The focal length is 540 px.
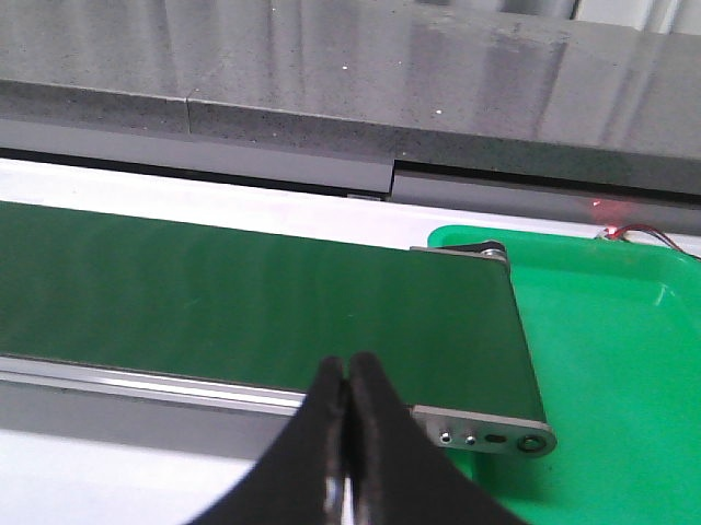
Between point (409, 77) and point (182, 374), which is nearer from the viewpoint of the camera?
point (182, 374)

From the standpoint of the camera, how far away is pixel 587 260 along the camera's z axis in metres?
0.52

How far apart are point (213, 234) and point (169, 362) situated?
0.13m

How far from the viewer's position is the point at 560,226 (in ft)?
1.99

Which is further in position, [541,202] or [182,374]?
[541,202]

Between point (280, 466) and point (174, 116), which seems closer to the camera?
point (280, 466)

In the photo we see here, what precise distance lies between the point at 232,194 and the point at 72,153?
0.612ft

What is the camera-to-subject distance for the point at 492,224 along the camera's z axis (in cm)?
59.8

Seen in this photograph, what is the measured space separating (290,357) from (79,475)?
145 mm

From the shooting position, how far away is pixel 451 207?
2.040 feet

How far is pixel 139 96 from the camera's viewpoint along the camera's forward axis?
555 millimetres

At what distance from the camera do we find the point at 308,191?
62.6 cm

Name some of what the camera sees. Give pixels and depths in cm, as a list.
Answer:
- green tray [612, 361]: 44.1 cm

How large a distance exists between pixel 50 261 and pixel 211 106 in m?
0.25

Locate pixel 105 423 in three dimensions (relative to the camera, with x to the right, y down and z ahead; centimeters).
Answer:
(-14.9, 10.7, 33.6)

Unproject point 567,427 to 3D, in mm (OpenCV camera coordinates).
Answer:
(155, 125, 383)

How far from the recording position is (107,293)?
14.00 inches

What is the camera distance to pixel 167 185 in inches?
23.95
